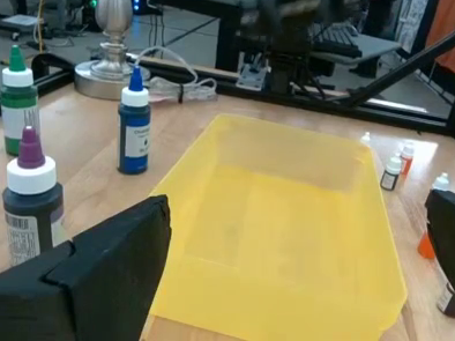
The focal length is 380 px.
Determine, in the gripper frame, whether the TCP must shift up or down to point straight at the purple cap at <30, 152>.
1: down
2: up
1
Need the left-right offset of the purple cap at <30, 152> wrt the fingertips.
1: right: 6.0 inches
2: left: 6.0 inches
2
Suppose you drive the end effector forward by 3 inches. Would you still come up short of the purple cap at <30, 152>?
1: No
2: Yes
2
